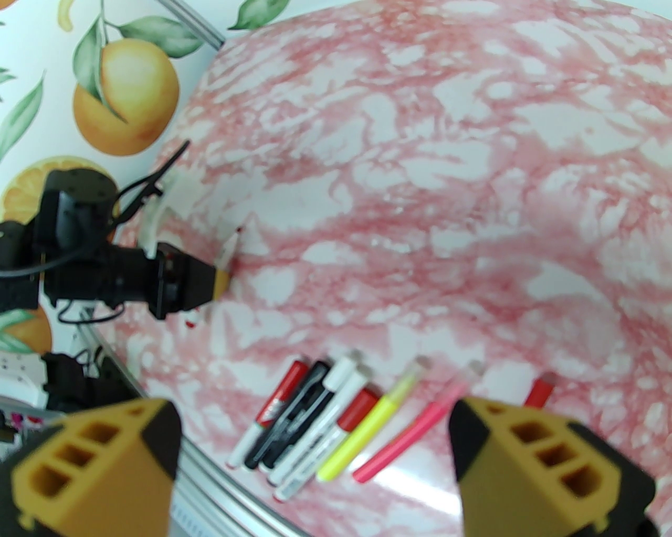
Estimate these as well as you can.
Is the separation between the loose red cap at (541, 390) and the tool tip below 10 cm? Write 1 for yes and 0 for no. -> 0
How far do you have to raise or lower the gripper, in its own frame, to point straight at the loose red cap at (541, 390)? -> 8.6 cm down
